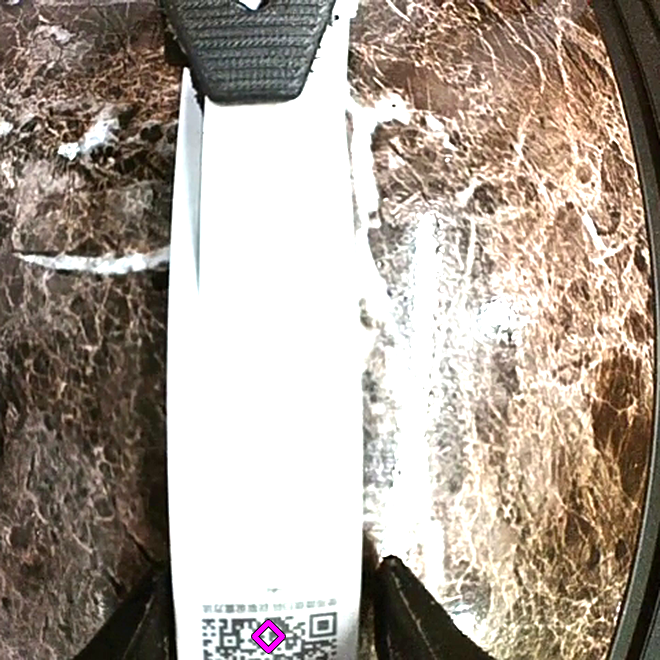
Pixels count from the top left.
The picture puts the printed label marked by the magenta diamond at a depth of 75 mm.
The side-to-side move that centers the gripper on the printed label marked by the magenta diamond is 2 mm to the left.
